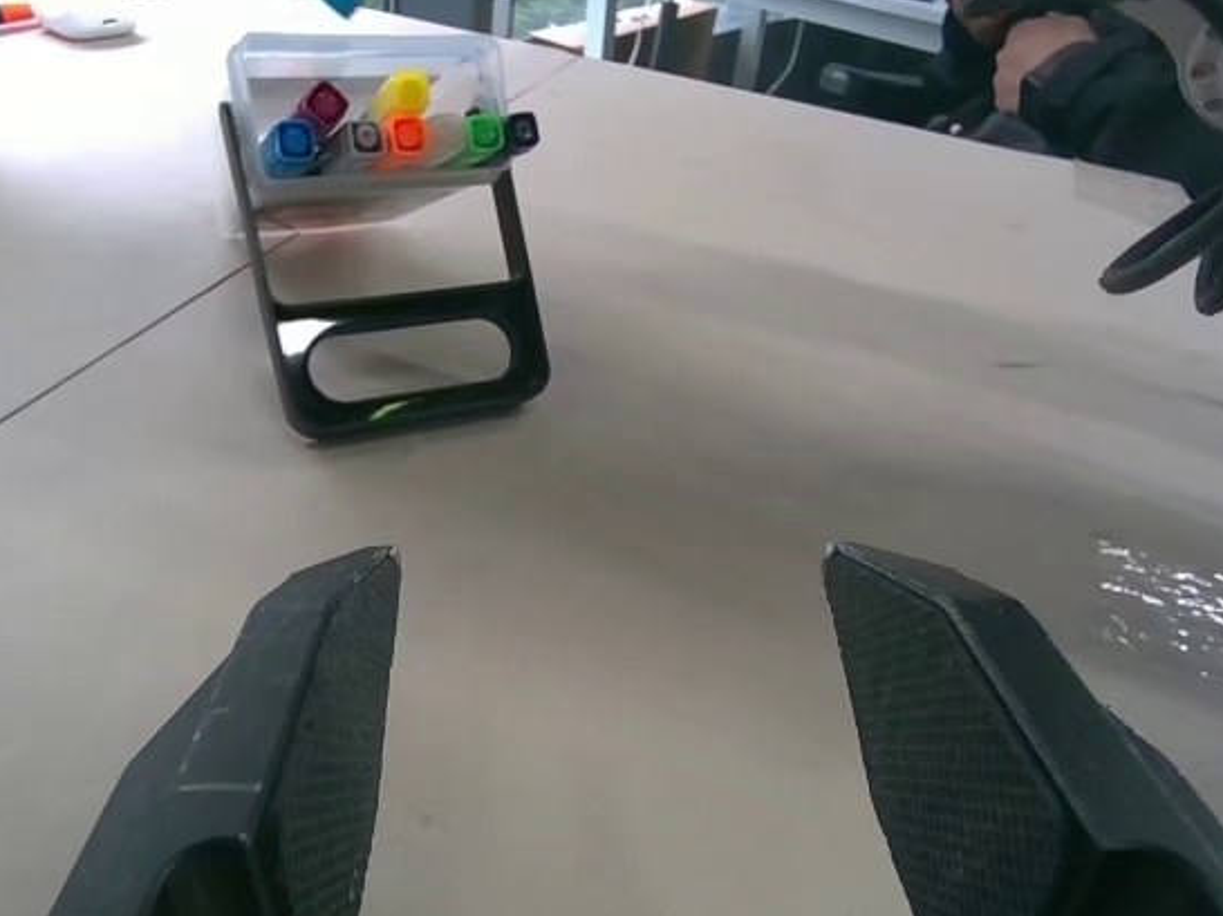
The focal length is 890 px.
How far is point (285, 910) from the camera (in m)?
0.062
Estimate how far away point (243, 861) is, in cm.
5.8
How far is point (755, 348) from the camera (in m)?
0.307
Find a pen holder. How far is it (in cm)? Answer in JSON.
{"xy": [276, 70], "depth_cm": 24.2}
